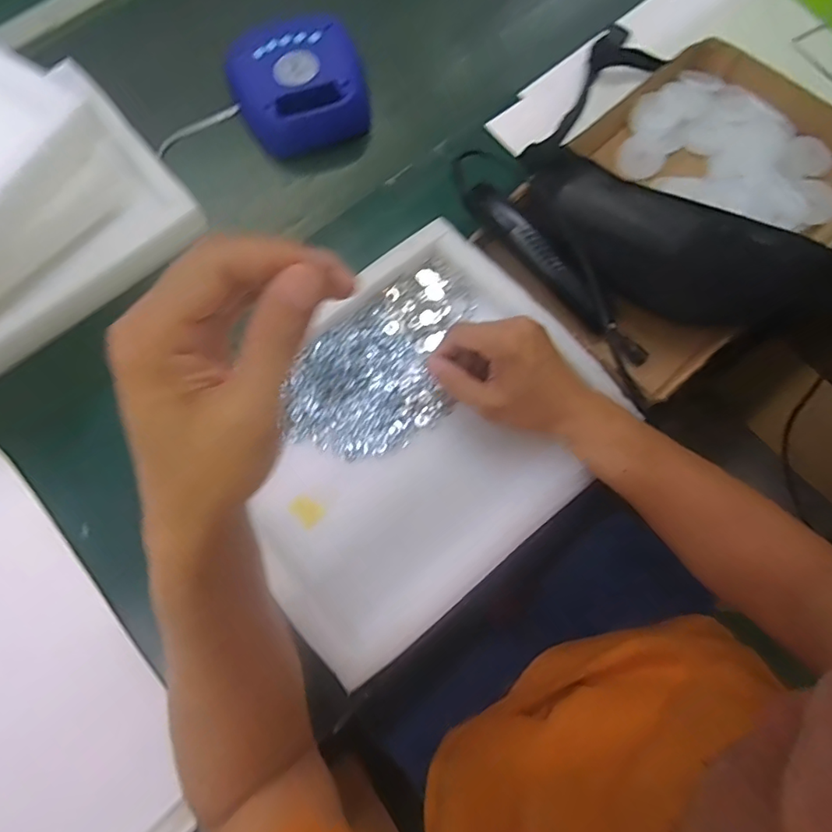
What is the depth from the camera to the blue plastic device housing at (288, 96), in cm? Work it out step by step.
Edge pixels: (278, 21), (320, 151)
Physical size parallel to the image plane ≈ 16.9 cm
Apparent size = √((320 - 278)² + (151 - 21)²) = 137 px
Focal length ≈ 530 px
Distance from the camera = focal length · physical size / apparent size = 530 · 16.9 / 137 = 65.4 cm
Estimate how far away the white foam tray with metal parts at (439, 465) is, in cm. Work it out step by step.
Edge pixels: (277, 603), (572, 335)
Physical size parallel to the image plane ≈ 37.7 cm
Apparent size = √((572 - 277)² + (603 - 335)²) = 399 px
Distance from the camera = focal length · physical size / apparent size = 530 · 37.7 / 399 = 50.1 cm
